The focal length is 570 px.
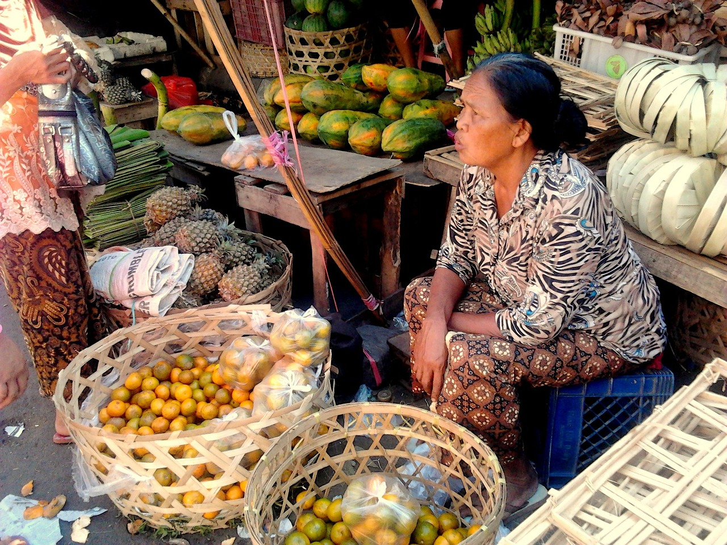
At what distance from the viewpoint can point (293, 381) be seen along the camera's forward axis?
2.13m

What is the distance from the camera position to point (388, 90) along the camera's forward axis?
12.6 feet

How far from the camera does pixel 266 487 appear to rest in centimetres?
172

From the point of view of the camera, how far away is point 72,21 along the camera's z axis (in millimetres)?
6578

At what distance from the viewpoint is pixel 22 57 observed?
186 centimetres

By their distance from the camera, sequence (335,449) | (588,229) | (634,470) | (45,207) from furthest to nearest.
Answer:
(335,449) > (45,207) > (588,229) > (634,470)

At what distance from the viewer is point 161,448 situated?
183 centimetres

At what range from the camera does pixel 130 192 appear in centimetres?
349

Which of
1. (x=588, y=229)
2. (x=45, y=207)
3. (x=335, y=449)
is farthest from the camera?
(x=335, y=449)

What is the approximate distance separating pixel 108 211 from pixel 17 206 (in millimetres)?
1349

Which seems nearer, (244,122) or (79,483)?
(79,483)

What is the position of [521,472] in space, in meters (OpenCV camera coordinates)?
(0.59, 0.75, 2.13)

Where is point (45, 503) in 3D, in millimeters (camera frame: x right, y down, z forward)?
(-1304, 948, 2320)

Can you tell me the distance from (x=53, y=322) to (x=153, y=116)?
3938 millimetres

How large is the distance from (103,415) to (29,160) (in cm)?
101

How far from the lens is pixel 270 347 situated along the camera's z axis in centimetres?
233

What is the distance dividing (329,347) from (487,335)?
0.65 metres

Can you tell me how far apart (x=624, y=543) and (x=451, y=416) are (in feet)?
2.88

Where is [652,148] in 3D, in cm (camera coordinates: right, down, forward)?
(119, -51, 234)

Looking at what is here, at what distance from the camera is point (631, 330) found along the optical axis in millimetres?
2002

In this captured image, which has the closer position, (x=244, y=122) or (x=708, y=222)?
(x=708, y=222)

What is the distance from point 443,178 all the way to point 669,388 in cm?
150

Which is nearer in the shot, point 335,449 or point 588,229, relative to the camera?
point 588,229
